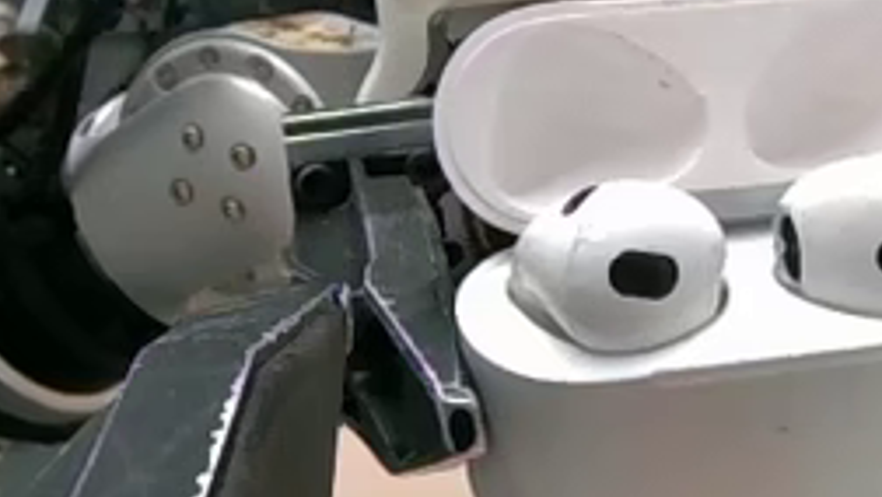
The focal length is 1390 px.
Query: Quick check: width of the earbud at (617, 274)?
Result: 1.8 cm
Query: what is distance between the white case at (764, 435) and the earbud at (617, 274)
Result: 2.2 cm
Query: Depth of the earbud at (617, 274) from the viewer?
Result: 11.8 cm
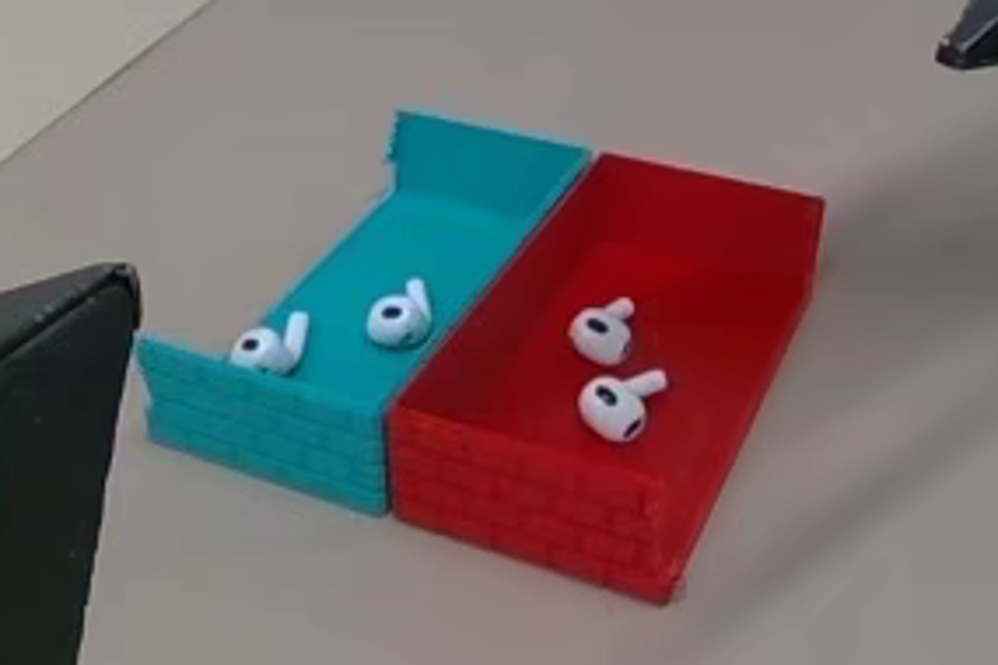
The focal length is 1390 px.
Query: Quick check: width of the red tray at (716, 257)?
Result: 7.6 cm
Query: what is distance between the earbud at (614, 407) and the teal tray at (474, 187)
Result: 12.5 cm
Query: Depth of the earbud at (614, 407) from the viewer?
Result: 34.7 cm
